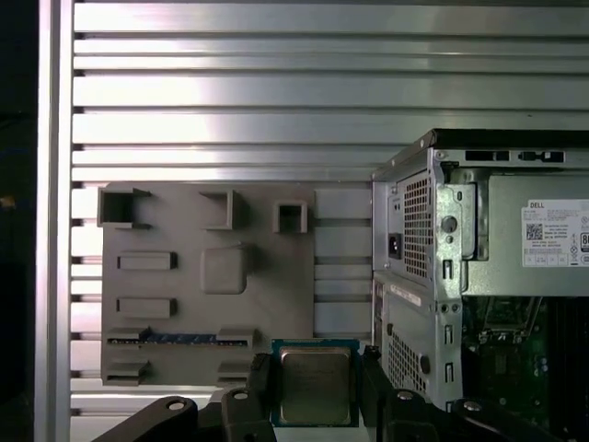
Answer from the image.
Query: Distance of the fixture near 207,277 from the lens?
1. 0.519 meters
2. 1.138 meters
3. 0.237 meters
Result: 3.
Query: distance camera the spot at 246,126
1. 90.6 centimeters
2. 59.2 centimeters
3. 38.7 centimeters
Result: 3.
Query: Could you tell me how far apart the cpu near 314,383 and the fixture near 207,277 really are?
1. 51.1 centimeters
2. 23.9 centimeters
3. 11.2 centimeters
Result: 3.
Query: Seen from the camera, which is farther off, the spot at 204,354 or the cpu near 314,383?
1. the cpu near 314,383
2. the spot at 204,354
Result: 2.
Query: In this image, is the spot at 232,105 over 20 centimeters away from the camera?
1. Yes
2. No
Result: 1.
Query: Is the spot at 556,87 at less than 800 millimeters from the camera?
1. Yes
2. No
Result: 1.
